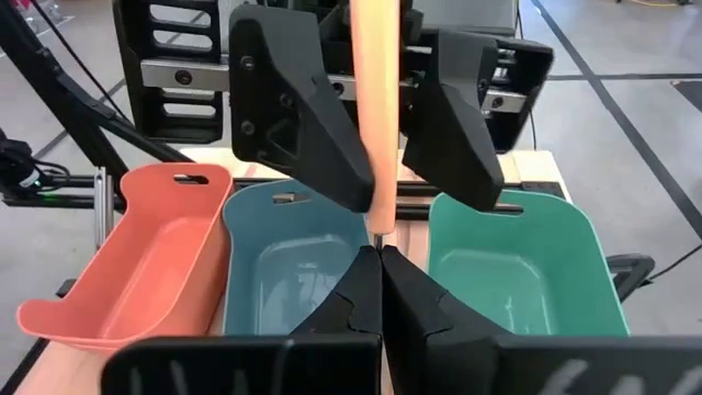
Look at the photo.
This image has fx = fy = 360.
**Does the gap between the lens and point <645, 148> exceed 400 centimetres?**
nope

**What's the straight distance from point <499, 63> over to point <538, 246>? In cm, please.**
Roughly 38.6 centimetres in a straight line.

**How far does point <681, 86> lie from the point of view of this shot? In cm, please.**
About 223.6 centimetres from the camera.

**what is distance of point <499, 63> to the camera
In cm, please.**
I'd estimate 17.4 centimetres.

